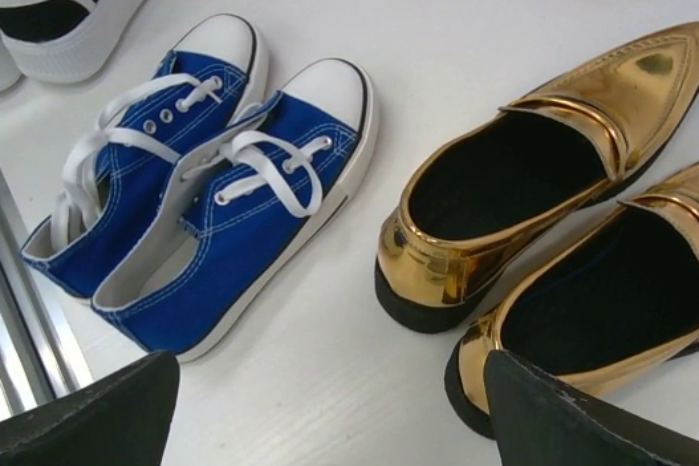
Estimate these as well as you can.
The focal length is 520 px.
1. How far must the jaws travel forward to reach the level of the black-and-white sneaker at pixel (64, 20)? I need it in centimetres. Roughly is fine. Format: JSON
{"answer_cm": 35}
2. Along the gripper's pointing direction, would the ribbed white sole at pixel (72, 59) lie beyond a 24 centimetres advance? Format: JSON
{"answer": true}
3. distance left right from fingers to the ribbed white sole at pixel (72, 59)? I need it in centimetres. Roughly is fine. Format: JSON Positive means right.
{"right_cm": -22}
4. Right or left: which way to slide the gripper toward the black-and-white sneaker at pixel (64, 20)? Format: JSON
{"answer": "left"}
